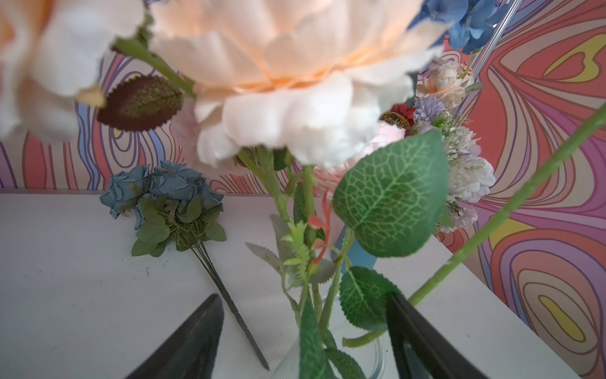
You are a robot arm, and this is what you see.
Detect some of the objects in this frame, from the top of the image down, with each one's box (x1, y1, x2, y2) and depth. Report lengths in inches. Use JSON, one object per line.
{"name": "white artificial flower", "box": [150, 0, 447, 166], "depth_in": 1.9}
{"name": "blue hydrangea flower", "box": [449, 0, 509, 53], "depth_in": 9.3}
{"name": "peach artificial flower", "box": [417, 62, 474, 110], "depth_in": 14.0}
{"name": "purple artificial flower", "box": [414, 97, 447, 123], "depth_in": 13.5}
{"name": "white artificial flower", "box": [444, 125, 481, 160], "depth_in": 12.3}
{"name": "white artificial flower", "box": [449, 156, 496, 203], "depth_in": 11.4}
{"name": "blue artificial flower bouquet", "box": [100, 161, 269, 369], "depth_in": 15.9}
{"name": "blue hydrangea flower", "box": [100, 165, 149, 219], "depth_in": 14.5}

